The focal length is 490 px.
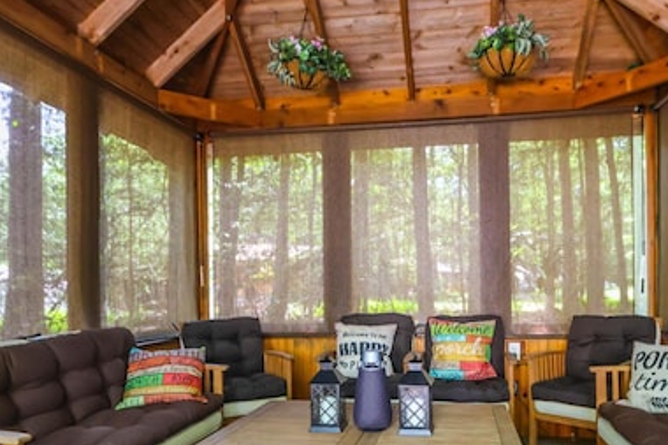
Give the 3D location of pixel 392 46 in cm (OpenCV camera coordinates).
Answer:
(48, -135, 396)

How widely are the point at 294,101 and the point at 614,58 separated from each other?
2540 mm

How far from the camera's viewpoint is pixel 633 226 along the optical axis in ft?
11.7

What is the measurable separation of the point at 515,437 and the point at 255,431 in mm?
1115

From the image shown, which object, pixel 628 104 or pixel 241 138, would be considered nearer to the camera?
pixel 628 104

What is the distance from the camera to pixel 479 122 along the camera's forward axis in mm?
3947

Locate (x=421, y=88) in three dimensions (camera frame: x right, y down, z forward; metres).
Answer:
(0.73, -1.07, 4.08)

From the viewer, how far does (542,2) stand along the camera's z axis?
11.6ft

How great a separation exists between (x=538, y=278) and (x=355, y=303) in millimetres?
1480

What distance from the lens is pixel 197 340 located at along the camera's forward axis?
356cm

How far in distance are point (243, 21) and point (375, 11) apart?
40.2 inches

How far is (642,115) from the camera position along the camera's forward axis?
3.64 meters

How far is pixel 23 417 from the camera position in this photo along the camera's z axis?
2190mm

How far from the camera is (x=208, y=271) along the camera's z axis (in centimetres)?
441

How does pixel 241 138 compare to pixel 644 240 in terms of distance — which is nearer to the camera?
pixel 644 240

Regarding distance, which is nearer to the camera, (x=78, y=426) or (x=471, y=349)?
(x=78, y=426)

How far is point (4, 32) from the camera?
2784 millimetres

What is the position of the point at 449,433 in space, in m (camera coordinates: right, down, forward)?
(0.49, 0.90, 1.95)

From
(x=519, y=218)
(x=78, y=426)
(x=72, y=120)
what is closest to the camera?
(x=78, y=426)

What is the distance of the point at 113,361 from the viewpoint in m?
2.83

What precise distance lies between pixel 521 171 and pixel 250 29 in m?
2.39

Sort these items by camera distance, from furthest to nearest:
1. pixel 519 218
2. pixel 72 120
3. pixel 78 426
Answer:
pixel 519 218, pixel 72 120, pixel 78 426

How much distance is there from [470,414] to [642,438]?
74 centimetres
